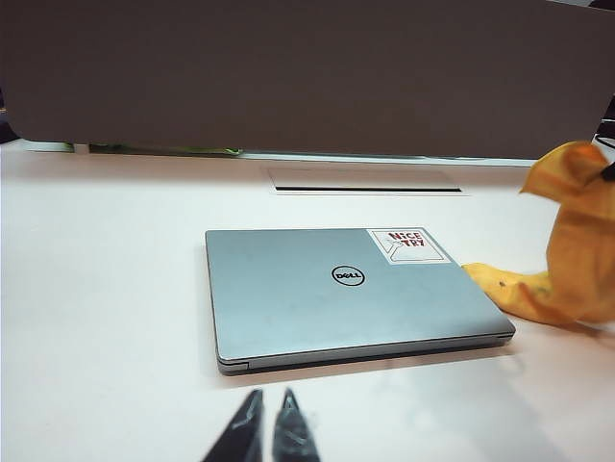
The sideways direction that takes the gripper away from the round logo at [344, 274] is left.
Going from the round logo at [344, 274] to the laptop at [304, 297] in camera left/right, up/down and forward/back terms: 47 millimetres to the left, 21 millimetres down and 47 millimetres back.
